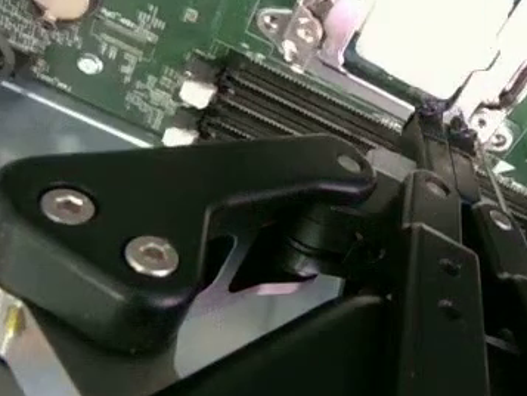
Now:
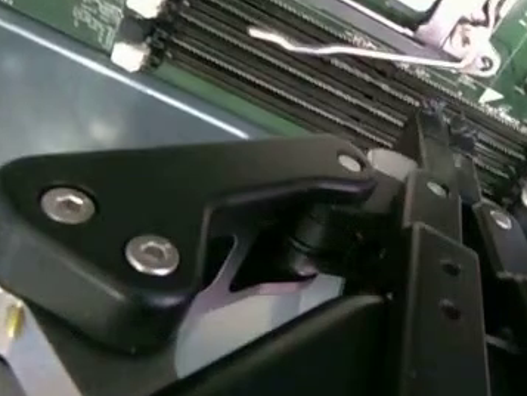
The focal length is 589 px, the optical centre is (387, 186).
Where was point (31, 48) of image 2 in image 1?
[89, 131]
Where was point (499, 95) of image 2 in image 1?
[511, 166]
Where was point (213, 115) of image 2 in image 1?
hidden
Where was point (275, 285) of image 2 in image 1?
on the gripper
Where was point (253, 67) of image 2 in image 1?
hidden
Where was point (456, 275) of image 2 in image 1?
on the gripper
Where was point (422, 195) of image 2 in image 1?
on the gripper
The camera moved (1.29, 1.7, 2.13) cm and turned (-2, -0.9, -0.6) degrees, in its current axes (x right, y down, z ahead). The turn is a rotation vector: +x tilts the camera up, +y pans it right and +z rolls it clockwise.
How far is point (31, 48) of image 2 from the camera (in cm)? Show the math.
Same point in image 1: (89, 131)
Lens distortion: small
Corrected for the turn = (89, 131) rotated by (2, 0.9, 0.6) degrees = (100, 108)
Parallax in x = 100 - 31 = 69 px
Pixels from centre = 100 - 387 = -287 px
Depth = (focal length * move right - pixels from centre * move ahead) / parallax = (589 * 1.29 - (-287) * 2.13) / 69 = (759.81 - (-611.31)) / 69 = 1371.12 / 69 = 19.9 cm
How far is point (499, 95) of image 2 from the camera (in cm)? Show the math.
Same point in image 1: (511, 166)
Lens distortion: small
Corrected for the turn = (511, 166) rotated by (2, 0.9, 0.6) degrees = (521, 147)
Parallax in y = 147 - 95 = 52 px
Pixels from centre = 147 - 186 = -39 px
Depth = (focal length * move down - pixels from centre * move ahead) / parallax = (589 * 1.7 - (-39) * 2.13) / 52 = (1001.3 - (-83.07)) / 52 = 1084.37 / 52 = 20.9 cm
